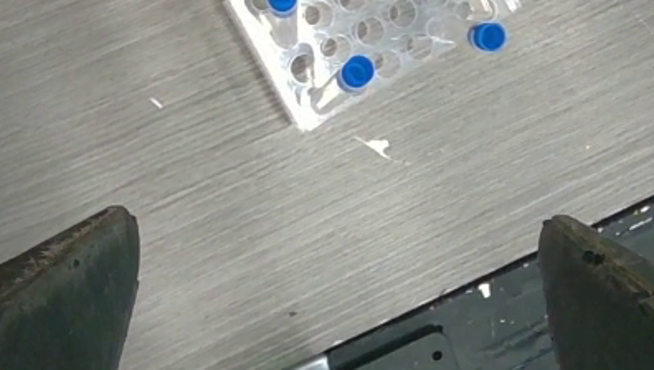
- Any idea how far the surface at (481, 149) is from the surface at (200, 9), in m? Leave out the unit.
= 0.176
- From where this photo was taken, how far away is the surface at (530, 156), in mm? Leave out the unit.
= 418
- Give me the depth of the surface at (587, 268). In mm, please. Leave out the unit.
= 118
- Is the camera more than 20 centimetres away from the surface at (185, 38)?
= Yep.
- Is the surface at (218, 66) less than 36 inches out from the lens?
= Yep.
